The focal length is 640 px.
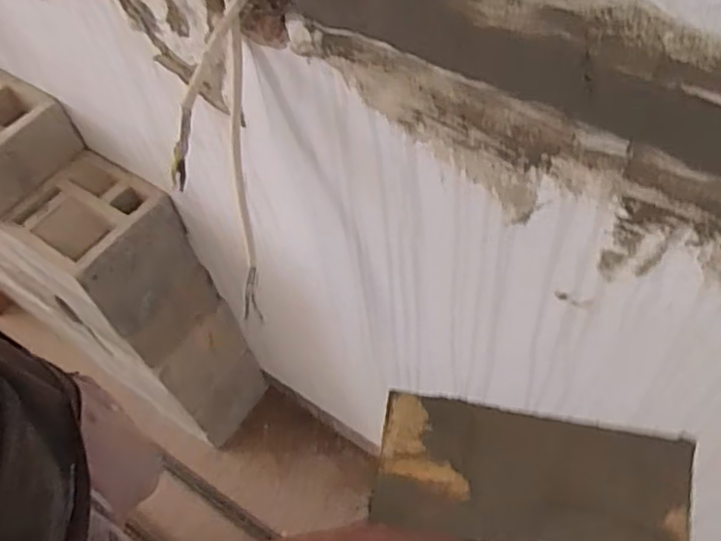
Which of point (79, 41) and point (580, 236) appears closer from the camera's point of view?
point (580, 236)

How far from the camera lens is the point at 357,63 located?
56.5 cm

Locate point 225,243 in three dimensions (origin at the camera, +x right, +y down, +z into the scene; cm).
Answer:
(-22.6, -4.3, 108.7)

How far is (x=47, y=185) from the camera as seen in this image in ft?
3.53

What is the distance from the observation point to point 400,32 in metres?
0.51

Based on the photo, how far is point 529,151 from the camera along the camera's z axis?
513 millimetres

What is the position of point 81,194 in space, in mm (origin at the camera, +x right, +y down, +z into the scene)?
(-455, -122, 1076)

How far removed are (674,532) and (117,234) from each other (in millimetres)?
908

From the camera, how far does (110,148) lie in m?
1.09

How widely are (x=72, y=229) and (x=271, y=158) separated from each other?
0.44 meters

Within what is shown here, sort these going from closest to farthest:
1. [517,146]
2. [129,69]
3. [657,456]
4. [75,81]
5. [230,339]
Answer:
[657,456] → [517,146] → [129,69] → [75,81] → [230,339]

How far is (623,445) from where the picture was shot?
0.39 metres

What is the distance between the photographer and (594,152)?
47.2cm

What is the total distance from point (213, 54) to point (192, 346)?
724mm

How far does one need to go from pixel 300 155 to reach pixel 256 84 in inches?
3.77

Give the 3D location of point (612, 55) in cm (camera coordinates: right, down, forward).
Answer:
(16.0, -13.5, 41.3)

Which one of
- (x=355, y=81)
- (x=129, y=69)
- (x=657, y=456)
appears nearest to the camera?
(x=657, y=456)

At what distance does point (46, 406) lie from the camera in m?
0.57

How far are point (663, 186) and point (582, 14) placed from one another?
13.5cm

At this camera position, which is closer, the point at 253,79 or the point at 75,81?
the point at 253,79

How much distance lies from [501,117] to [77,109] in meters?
0.79

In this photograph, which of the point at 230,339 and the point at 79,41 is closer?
the point at 79,41

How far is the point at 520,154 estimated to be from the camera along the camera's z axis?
52.0 centimetres
